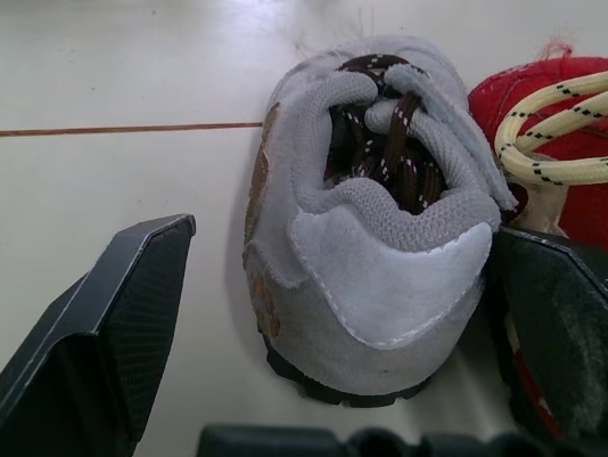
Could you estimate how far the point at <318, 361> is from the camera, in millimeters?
100 mm
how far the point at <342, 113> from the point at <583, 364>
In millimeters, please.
74 mm
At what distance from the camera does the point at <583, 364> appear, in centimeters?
7.0 cm
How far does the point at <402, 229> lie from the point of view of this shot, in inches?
3.2 in
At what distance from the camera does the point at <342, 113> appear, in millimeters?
112 mm
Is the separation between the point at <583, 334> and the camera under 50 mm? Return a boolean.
false
